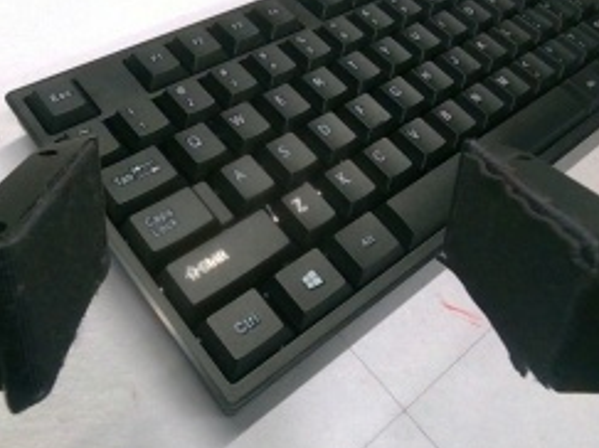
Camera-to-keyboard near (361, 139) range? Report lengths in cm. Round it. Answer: 19 centimeters
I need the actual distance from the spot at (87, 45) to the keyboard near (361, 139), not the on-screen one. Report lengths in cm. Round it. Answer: 12 centimeters
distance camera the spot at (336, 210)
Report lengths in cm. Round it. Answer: 18 centimeters
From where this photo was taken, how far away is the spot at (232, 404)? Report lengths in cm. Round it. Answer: 14 centimeters
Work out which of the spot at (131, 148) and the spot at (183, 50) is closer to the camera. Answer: the spot at (131, 148)
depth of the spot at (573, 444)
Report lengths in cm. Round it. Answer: 17 centimeters
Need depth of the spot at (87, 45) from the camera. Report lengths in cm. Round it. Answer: 21 centimeters
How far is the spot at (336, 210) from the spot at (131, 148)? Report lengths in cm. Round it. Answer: 7 centimeters
